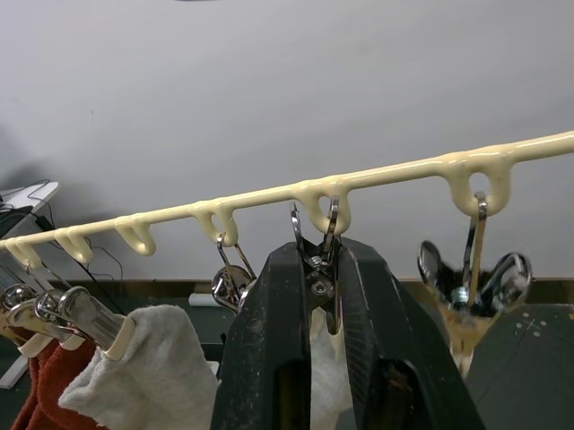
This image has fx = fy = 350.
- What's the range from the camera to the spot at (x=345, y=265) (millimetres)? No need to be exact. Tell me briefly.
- About 88 mm.
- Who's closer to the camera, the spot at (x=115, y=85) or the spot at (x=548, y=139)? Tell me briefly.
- The nearer one is the spot at (x=548, y=139).
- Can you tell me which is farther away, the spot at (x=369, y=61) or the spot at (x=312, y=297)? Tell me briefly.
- The spot at (x=369, y=61) sits farther back.
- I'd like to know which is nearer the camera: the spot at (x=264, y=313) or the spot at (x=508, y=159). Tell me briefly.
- the spot at (x=264, y=313)
